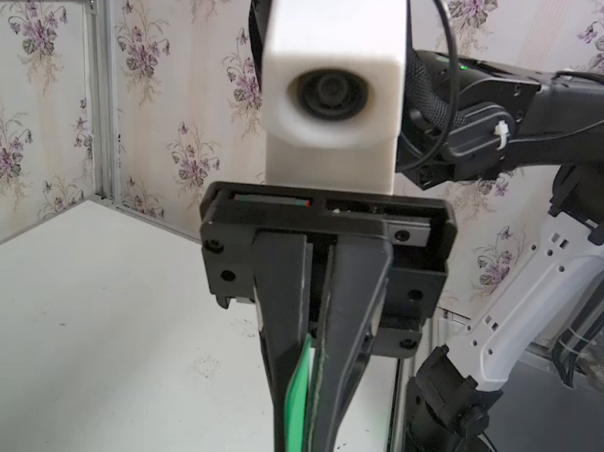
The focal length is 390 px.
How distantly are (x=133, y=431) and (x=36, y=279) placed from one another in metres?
0.32

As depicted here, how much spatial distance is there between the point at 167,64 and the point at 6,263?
0.45 m

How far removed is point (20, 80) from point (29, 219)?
0.808ft

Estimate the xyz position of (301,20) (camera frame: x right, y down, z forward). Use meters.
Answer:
(0.000, -0.042, 0.091)

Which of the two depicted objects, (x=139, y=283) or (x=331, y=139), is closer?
(x=331, y=139)

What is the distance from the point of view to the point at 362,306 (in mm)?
135

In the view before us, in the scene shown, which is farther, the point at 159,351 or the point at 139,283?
the point at 139,283

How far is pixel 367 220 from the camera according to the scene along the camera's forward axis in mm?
153

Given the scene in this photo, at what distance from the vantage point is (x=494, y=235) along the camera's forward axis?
74.2 cm

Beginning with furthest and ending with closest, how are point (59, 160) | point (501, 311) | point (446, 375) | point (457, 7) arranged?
point (59, 160) > point (457, 7) > point (446, 375) > point (501, 311)

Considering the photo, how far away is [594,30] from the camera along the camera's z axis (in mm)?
593

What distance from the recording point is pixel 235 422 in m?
0.50

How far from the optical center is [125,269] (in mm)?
696

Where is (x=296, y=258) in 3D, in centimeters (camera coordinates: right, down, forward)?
(-0.2, 1.2, 14.6)

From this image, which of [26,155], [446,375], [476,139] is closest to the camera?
[476,139]

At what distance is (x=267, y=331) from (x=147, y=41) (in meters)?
0.81

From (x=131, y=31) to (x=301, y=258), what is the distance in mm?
822

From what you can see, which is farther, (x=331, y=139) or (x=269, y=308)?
(x=269, y=308)

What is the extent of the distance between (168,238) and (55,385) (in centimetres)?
36.1

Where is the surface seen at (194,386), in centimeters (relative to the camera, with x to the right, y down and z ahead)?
(-14.9, 21.0, 53.2)

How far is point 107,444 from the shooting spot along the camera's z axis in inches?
17.29

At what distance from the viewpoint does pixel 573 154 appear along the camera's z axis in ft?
0.98

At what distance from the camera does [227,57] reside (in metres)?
0.76
